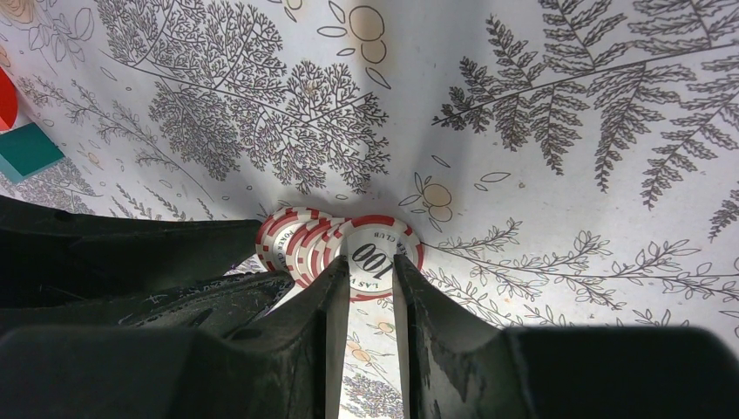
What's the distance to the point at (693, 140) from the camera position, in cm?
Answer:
9.1
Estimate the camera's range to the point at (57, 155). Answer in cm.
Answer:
23.6
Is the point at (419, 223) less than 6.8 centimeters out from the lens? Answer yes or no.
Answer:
no
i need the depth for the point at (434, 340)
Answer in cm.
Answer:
6.4
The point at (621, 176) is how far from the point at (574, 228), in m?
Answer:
0.022
